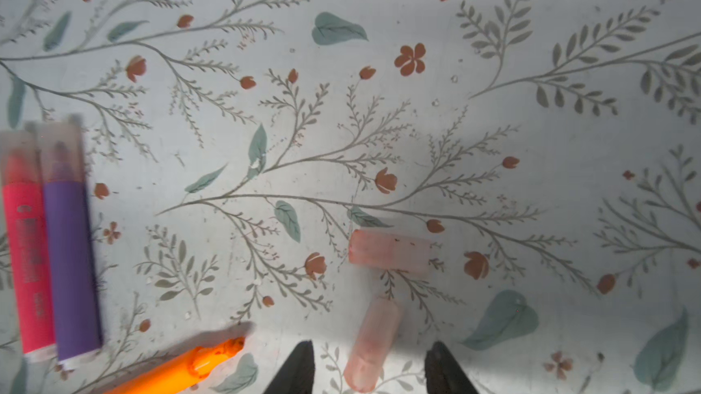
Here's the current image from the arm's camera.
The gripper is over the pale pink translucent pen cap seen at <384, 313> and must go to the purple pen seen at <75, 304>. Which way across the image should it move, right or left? left
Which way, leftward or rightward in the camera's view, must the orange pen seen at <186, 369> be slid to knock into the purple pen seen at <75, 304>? leftward
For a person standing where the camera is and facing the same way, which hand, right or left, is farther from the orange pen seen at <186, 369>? right
